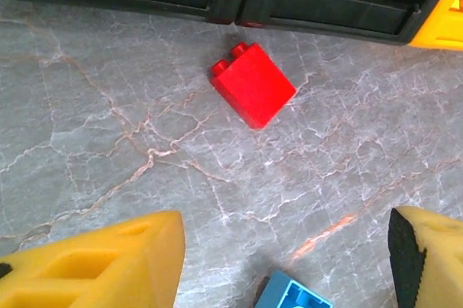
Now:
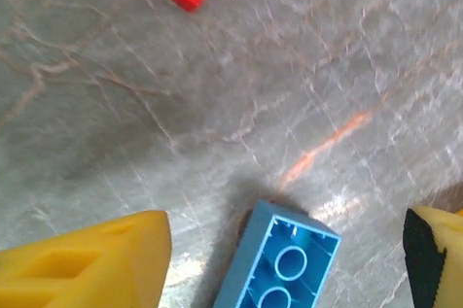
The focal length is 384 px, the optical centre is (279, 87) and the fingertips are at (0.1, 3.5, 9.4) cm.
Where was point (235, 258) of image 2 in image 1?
out of view
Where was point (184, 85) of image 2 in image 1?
[239, 177]
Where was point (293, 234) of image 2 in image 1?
[298, 298]
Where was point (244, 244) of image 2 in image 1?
[261, 303]
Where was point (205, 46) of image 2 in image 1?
[257, 152]
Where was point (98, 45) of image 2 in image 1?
[191, 141]
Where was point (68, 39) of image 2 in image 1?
[174, 135]
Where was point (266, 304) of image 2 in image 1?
out of view
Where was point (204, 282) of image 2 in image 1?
out of view
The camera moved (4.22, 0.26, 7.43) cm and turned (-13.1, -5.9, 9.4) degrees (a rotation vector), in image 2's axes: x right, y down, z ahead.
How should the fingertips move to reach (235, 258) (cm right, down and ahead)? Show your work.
Match in image 1: out of view, so can't triangulate
Estimated depth ≈ 15.2 cm
Right of the camera = (x - centre x) · depth / focal length = (235 - 279) · 15.2 / 384 = -1.7 cm
Down from the camera = (y - centre y) · depth / focal length = (258 - 87) · 15.2 / 384 = 6.8 cm
Offset = (right, down, depth) - fingertips = (-1.7, 6.8, 15.2) - (0.1, 3.5, 9.4) = (-1.8, 3.3, 5.8) cm
Between the fingers? no
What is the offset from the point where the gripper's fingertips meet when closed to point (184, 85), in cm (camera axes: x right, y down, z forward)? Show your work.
Match in image 1: (239, 177)
Lens distortion: small
Corrected for the turn = (239, 177) rotated by (13.1, 5.9, -9.4) degrees = (287, 90)
Shift in x = 287 - 184 = 103 px
Pixels from centre = 287 - 279 = 8 px
Depth = (focal length · move right - pixels from centre · move ahead) / shift = (384 · 4.22 - 8 · 7.43) / 103 = (1620.48 - 59.44) / 103 = 1561.04 / 103 = 15.2 cm
Right of the camera = (x - centre x) · depth / focal length = (184 - 279) · 15.2 / 384 = -3.8 cm
Down from the camera = (y - centre y) · depth / focal length = (85 - 87) · 15.2 / 384 = -0.1 cm
Offset = (right, down, depth) - fingertips = (-3.8, -0.1, 15.2) - (0.1, 3.5, 9.4) = (-3.9, -3.6, 5.8) cm
Between the fingers? no
